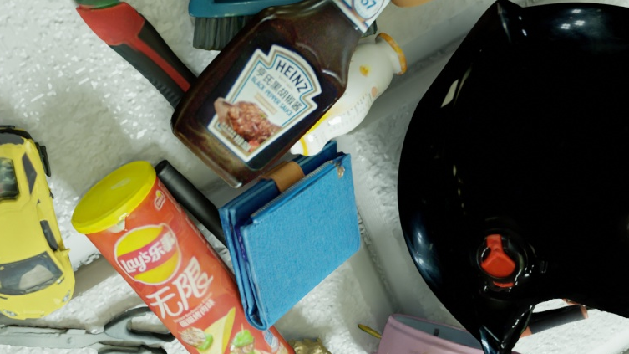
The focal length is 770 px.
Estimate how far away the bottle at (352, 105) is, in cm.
57.6
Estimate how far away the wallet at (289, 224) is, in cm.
59.6
